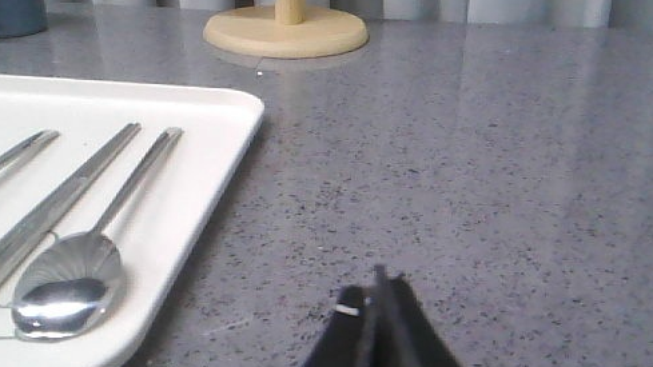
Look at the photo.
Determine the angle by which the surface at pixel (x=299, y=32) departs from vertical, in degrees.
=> 89 deg.
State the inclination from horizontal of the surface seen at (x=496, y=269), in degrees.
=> 0 deg.
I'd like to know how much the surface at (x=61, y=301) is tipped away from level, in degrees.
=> 14 deg.
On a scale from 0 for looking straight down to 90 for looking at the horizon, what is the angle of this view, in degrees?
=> 62 deg.
